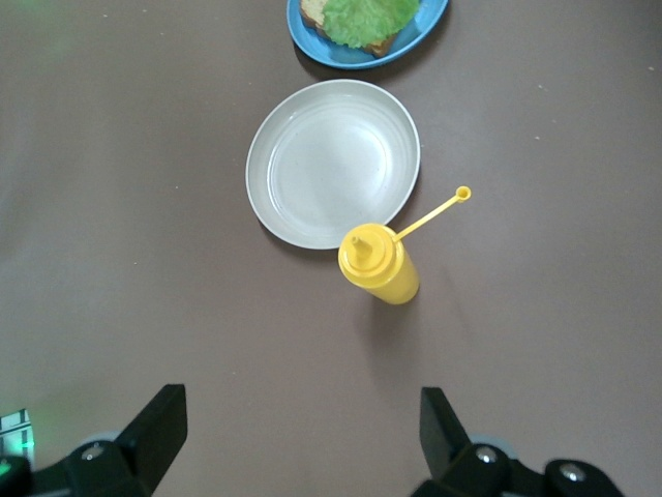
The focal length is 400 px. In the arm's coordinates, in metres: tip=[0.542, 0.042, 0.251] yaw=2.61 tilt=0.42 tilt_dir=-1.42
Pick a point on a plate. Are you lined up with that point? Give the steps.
Plate: at (334, 154)
Spot straight below the gripper: (390, 358)
Error right in the image ≈ -0.052 m
Error up in the image ≈ 0.227 m
Image right, in the arm's axes = (cos(yaw), sin(yaw)) = (cos(2.61), sin(2.61)) = (-0.862, 0.507)
Image up, in the arm's axes = (-sin(yaw), cos(yaw)) = (-0.507, -0.862)
Move = error right × image right + error up × image up = -0.052 × (-0.862, 0.507) + 0.227 × (-0.507, -0.862) = (-0.070, -0.222) m
New position = tip + move = (0.542, 0.042) + (-0.070, -0.222) = (0.472, -0.180) m
Length of the move = √((-0.070)² + (-0.222)²) = 0.233 m
Lined up (within 0.02 m)? 0.233 ≥ 0.02, so no
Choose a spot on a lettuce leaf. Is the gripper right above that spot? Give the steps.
Lettuce leaf: at (355, 23)
Spot straight below the gripper: (390, 358)
Error right in the image ≈ -0.017 m
Error up in the image ≈ 0.373 m
Image right, in the arm's axes = (cos(yaw), sin(yaw)) = (cos(2.61), sin(2.61)) = (-0.862, 0.507)
Image up, in the arm's axes = (-sin(yaw), cos(yaw)) = (-0.507, -0.862)
Move = error right × image right + error up × image up = -0.017 × (-0.862, 0.507) + 0.373 × (-0.507, -0.862) = (-0.174, -0.330) m
New position = tip + move = (0.542, 0.042) + (-0.174, -0.330) = (0.368, -0.288) m
Length of the move = √((-0.174)² + (-0.330)²) = 0.373 m
Lined up (within 0.02 m)? 0.373 ≥ 0.02, so no
